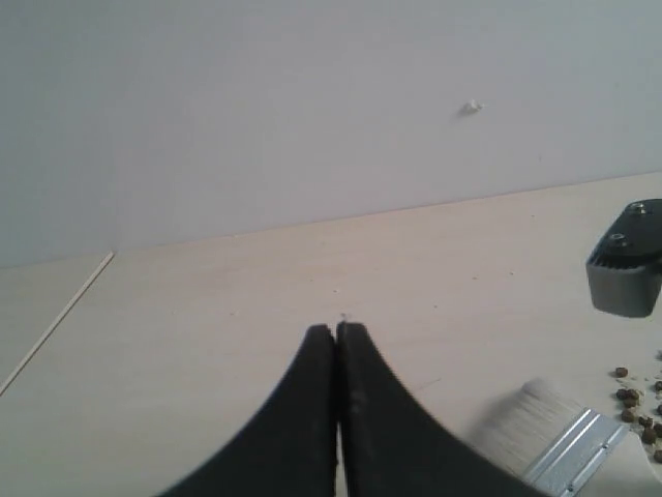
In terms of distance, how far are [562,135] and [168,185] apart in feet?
1.689

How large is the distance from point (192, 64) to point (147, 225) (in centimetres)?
23.9

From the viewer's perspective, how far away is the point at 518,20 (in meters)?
0.578

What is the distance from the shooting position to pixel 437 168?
0.672 meters

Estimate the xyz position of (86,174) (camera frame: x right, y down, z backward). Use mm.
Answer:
(-320, -67, -677)

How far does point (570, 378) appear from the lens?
378mm

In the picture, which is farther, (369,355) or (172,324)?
(172,324)

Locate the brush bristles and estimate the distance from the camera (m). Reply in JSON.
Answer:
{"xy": [522, 419], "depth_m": 0.352}

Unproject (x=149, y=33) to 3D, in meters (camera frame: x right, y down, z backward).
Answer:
(-0.205, -0.219, -0.586)

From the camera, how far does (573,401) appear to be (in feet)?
1.169

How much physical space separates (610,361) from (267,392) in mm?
266

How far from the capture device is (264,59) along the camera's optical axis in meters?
0.600

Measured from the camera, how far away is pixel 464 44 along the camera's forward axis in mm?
591

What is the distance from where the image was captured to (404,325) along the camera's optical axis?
46.8 cm

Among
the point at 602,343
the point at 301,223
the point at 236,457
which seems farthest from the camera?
the point at 301,223

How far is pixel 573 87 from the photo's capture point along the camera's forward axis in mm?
617

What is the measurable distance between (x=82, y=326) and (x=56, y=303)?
8.5 centimetres

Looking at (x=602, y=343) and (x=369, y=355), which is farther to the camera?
(x=602, y=343)
